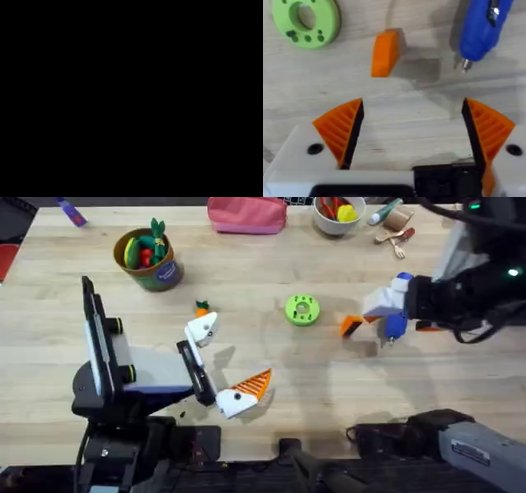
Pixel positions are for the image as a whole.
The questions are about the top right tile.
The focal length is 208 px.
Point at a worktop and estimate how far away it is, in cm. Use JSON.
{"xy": [412, 86], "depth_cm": 32.7}
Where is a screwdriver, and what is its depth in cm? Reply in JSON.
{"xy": [482, 25], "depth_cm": 24.0}
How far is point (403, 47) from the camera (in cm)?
30.4
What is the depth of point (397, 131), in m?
0.365
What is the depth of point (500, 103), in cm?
32.5
